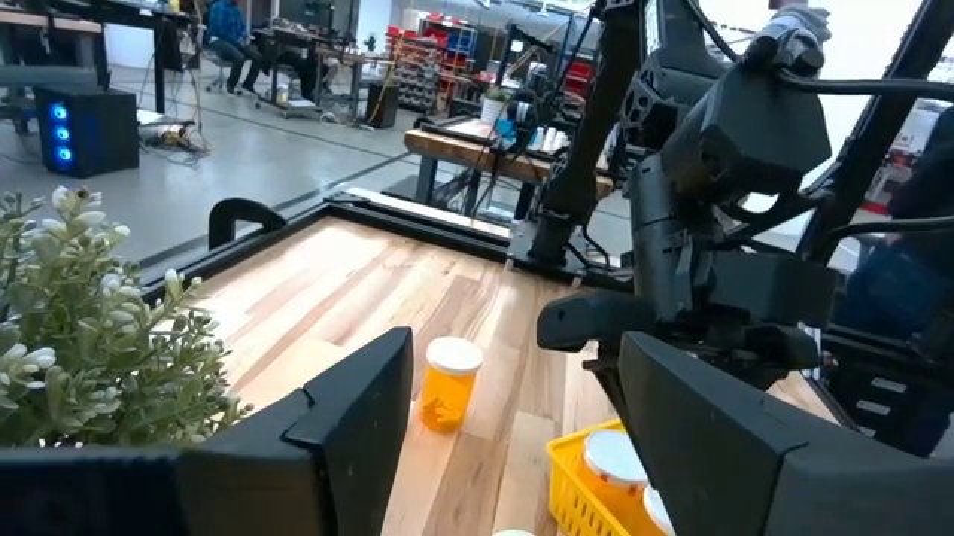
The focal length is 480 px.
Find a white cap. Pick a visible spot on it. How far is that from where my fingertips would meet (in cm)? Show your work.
Where the fingertips would meet: pixel (525, 356), depth ≈ 11.0 cm
White cap: pixel (455, 356), depth ≈ 38.2 cm
Forward = object depth - fingertip depth = 38.2 - 11.0 = 27.2 cm
Right of the fingertips ≈ -3.0 cm
Down from the fingertips ≈ 4.8 cm
Distance = √(forward² + right² + down²) = √(27.2² + (-3.0)² + 4.8²) = 27.8 cm
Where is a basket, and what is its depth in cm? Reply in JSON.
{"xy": [571, 505], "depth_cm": 31.7}
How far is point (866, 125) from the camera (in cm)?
58.7
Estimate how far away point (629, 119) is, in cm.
33.2
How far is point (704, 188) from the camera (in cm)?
27.1
